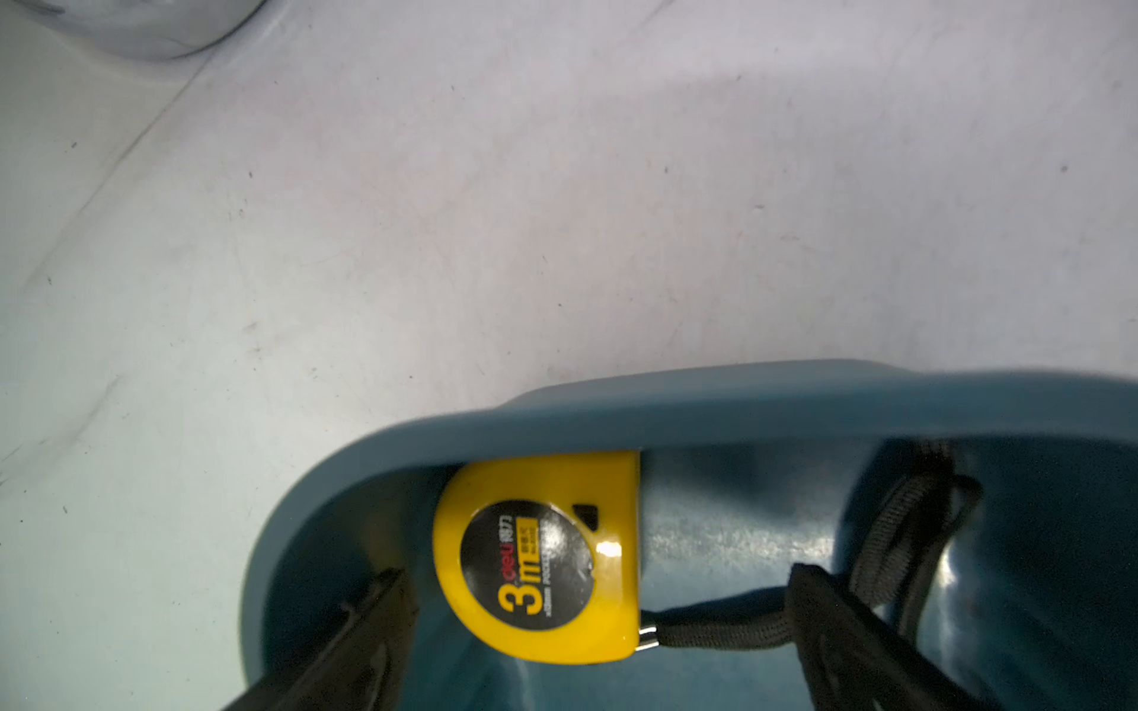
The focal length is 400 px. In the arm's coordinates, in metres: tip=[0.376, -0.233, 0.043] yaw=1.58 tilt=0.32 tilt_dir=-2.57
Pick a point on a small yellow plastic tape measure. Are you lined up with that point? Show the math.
Small yellow plastic tape measure: pixel (535, 522)
Going straight down, the gripper lands at: (582, 580)
Error right in the picture ≈ -0.010 m
Error up in the picture ≈ 0.016 m
Picture right, in the arm's axes = (cos(yaw), sin(yaw)) = (cos(1.58), sin(1.58)) = (-0.009, 1.000)
Picture up, in the arm's axes = (-sin(yaw), cos(yaw)) = (-1.000, -0.009)
Move = error right * picture right + error up * picture up = -0.010 * (-0.009, 1.000) + 0.016 * (-1.000, -0.009) = (-0.016, -0.010) m
Goal = tip + move = (0.376, -0.233) + (-0.016, -0.010) = (0.360, -0.243) m
Distance to move = sqrt((-0.016)^2 + (-0.010)^2) = 0.019 m
Lined up (within 0.02 m)? 0.019 < 0.02, so yes
